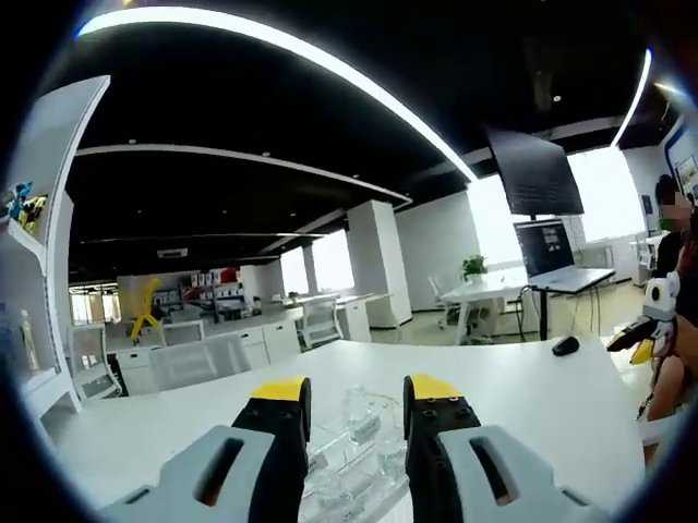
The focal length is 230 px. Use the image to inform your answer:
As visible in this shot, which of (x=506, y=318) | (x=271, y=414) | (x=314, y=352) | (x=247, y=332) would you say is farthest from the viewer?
(x=506, y=318)

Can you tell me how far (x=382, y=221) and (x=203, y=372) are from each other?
14.092ft

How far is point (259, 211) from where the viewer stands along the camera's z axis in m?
4.115

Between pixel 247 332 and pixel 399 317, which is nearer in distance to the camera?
pixel 247 332

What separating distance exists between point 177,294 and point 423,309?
630.8 centimetres

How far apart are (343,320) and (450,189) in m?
3.728

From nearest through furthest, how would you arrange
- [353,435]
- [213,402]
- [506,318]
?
[353,435] → [213,402] → [506,318]

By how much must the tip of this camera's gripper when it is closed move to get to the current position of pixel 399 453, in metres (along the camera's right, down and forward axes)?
(0.065, 0.220, 0.119)

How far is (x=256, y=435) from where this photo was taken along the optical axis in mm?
53

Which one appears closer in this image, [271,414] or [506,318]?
[271,414]

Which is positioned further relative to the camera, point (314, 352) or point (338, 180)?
point (338, 180)

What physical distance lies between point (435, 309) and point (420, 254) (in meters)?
1.357

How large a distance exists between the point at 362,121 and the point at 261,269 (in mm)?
4286

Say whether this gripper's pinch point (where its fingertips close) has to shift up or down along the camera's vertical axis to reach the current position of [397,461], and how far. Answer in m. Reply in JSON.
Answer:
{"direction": "down", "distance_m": 0.227}

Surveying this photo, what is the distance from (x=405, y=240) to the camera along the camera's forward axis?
5.582m

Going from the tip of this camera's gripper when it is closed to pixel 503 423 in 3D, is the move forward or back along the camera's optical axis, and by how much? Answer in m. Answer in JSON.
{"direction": "forward", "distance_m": 0.160}

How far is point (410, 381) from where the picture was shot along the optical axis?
97 mm

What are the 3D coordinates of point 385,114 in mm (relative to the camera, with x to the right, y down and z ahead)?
(357, -1830, 2347)

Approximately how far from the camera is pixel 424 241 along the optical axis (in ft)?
17.109

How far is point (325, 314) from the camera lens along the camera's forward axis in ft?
8.930

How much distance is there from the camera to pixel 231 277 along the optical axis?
16.538 feet

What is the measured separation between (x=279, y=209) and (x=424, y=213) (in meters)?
3.268

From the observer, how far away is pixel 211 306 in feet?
16.013

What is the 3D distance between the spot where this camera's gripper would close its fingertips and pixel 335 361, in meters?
0.832

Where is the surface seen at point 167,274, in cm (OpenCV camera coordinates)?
(-493.3, 22.2, 451.4)

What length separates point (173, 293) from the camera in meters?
4.539

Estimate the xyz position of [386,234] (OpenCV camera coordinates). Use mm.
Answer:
(622, -628, 4648)
